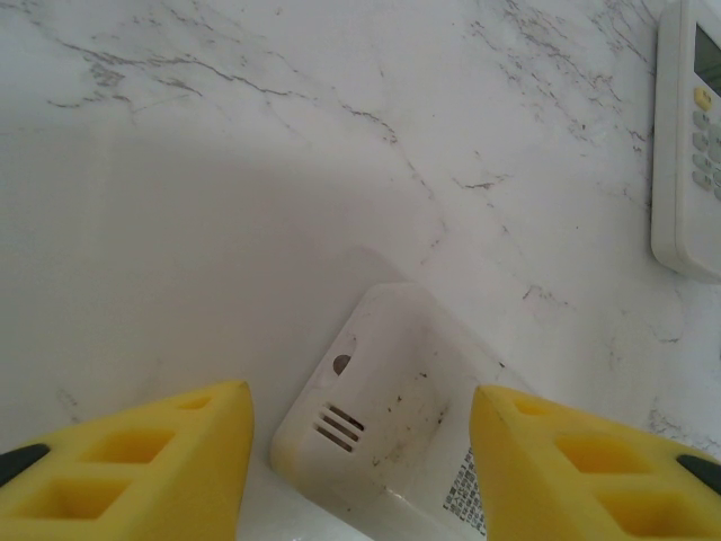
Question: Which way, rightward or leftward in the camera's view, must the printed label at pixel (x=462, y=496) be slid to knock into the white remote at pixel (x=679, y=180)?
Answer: rightward

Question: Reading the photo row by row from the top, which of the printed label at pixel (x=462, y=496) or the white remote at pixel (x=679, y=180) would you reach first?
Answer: the white remote

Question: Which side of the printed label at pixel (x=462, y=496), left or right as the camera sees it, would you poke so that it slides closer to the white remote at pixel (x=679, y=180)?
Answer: left

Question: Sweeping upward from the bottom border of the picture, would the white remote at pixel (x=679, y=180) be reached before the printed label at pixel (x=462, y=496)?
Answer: no

